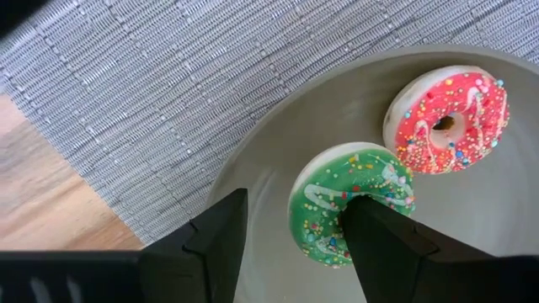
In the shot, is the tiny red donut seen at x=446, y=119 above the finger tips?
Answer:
Yes
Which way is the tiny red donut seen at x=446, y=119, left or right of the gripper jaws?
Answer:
Right
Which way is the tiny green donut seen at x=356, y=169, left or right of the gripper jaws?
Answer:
Right
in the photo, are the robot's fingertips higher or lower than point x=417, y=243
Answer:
Higher
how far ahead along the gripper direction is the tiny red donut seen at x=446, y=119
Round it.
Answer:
2 centimetres
